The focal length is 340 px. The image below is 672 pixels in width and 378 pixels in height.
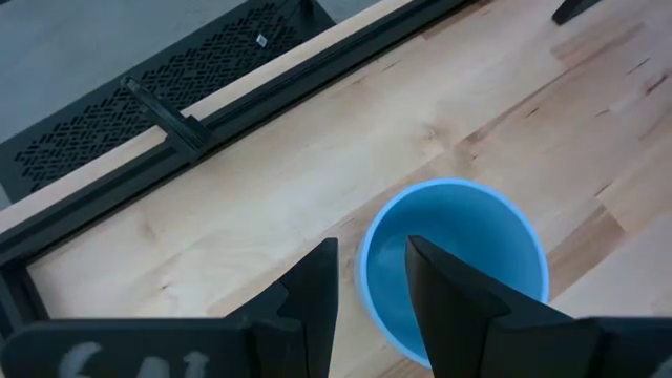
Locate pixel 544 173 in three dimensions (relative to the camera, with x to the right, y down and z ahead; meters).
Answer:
(0.160, -0.015, 0.263)

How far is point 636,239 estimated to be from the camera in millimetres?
253

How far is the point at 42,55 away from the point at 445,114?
56.31 inches

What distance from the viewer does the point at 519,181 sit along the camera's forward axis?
0.261 meters

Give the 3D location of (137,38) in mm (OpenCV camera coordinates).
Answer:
(-697, -531, 1159)

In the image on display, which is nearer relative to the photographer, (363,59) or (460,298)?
(460,298)

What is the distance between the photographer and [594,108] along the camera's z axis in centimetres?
27.9

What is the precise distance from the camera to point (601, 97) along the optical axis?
28.2cm

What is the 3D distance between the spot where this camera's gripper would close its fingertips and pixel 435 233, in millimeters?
139

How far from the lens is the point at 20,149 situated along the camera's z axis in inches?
20.20

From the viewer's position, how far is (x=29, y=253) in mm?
226

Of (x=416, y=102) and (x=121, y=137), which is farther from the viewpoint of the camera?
(x=121, y=137)

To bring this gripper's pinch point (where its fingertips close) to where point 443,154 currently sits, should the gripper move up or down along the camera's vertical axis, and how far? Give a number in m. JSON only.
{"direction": "up", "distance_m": 0.048}

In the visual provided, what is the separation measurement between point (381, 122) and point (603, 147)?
0.590ft

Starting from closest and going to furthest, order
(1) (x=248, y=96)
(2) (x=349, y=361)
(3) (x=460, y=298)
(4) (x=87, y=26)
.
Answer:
(3) (x=460, y=298), (2) (x=349, y=361), (1) (x=248, y=96), (4) (x=87, y=26)

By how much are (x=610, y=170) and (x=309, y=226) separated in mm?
241

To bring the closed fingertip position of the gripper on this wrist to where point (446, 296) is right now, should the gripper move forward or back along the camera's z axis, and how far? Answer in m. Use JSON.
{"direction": "back", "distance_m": 0.036}

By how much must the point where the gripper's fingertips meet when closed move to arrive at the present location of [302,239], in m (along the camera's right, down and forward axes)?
(-0.036, 0.015, 0.135)

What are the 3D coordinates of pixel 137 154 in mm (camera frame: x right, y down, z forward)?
(-147, -27, 245)

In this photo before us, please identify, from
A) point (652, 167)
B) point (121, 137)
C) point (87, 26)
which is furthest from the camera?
point (87, 26)

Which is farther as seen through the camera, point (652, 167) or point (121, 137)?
point (121, 137)

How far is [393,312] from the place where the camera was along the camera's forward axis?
23.2 cm

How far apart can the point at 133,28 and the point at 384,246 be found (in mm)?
1331

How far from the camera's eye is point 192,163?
249mm

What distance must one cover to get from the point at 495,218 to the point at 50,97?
55.66 inches

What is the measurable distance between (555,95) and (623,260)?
0.139 metres

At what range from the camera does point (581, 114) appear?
0.908 feet
